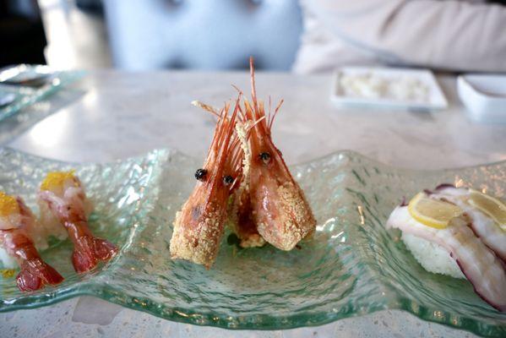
Calculate the distance from the white square dish at (387, 89) to the shrimp tail at (36, 275). [cm]
The Euclidean distance from the white square dish at (387, 89) to the shrimp tail at (36, 275) measures 39.1 centimeters.
Pick the farther one: the white square dish at (387, 89) or the lemon slice at (432, 211).
Depth comparison of the white square dish at (387, 89) and the lemon slice at (432, 211): the farther is the white square dish.
Give the 3D distance separating the spot at (351, 253) and the lemon slice at (432, 211). [cm]
The estimated distance from the lemon slice at (432, 211) to the spot at (351, 253) is 5.2 centimeters.
Estimate the camera's range to the shrimp tail at (36, 275). [cm]
The shrimp tail at (36, 275) appears at a camera distance of 36.5 centimeters.
How far is the spot at (339, 5) located from the spot at (44, 219) in cm?
From the spot at (339, 5) to the spot at (44, 219) it is 45.7 centimeters.
Checking: how far is the spot at (44, 219) from my camera right now in cm?
Along the camera's viewing axis, the spot at (44, 219) is 40.8 centimeters out.
Report the depth value at the spot at (222, 194). [cm]
The spot at (222, 194) appears at a camera distance of 37.9 centimeters.
Tell me which of the spot at (351, 253) and the spot at (339, 5) sits nearer to the lens.
In the comparison between the spot at (351, 253) and the spot at (339, 5), the closer to the camera is the spot at (351, 253).
